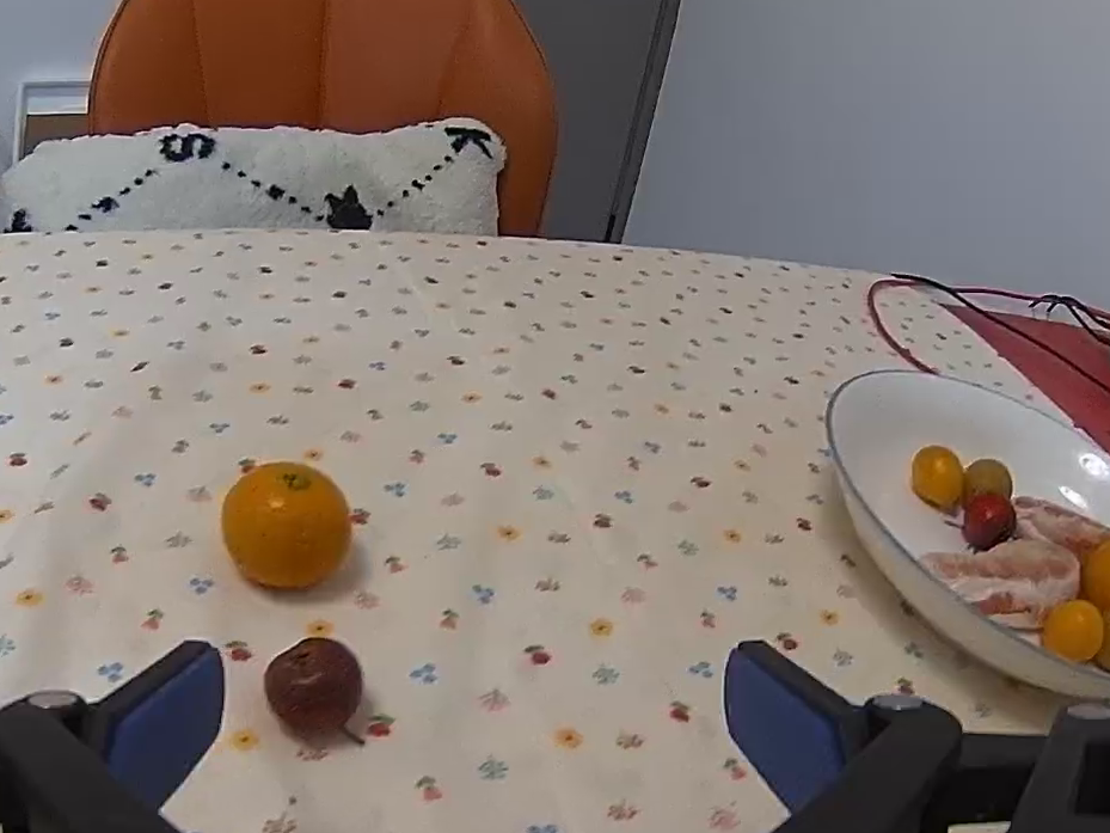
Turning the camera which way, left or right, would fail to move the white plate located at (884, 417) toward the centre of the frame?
Left
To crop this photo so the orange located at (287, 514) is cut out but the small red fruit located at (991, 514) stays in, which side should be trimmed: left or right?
Left
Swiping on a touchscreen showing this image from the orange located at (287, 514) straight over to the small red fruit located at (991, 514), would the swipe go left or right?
Right
